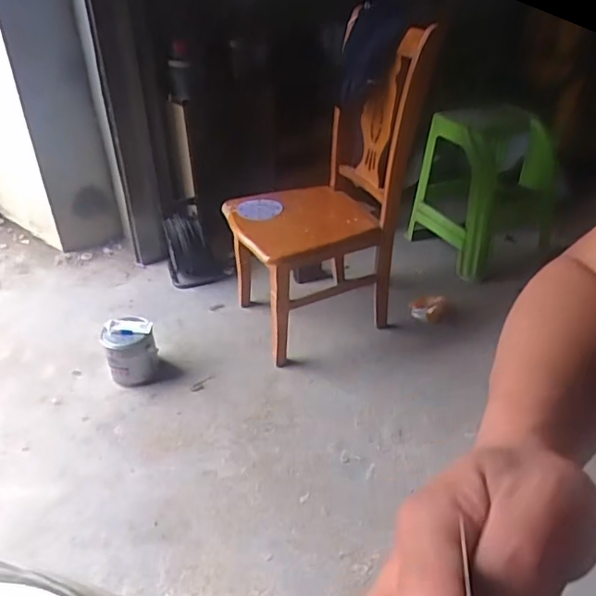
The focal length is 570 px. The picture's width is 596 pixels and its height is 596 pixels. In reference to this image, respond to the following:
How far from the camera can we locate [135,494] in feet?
4.58

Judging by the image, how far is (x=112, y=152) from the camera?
6.809ft

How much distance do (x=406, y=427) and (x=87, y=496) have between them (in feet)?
2.67

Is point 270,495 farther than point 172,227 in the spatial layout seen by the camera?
No

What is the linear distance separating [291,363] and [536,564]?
64.18 inches

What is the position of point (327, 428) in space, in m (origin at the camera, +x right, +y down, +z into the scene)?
(0.076, 0.338, 1.477)

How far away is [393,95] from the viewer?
1617 mm

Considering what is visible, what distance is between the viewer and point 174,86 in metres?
2.06

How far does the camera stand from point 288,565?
1.27 metres

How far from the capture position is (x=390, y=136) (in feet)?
5.56

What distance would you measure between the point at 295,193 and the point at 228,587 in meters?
1.18

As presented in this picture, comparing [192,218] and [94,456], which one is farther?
[192,218]

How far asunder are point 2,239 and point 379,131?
69.15 inches

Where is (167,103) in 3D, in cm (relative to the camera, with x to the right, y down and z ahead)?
(-47.3, -70.4, 205.6)

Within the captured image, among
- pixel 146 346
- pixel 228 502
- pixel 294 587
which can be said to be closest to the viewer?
pixel 294 587

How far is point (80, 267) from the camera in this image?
92.87 inches

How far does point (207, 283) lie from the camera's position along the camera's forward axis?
223.9 cm

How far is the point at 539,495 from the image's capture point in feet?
0.62

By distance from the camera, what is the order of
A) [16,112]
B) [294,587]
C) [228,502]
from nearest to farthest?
[294,587]
[228,502]
[16,112]

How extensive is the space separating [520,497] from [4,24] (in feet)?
7.23

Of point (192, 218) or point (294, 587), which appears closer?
point (294, 587)

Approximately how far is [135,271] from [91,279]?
0.577 feet

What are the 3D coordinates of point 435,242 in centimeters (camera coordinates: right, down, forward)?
(60.3, -24.6, 249.6)
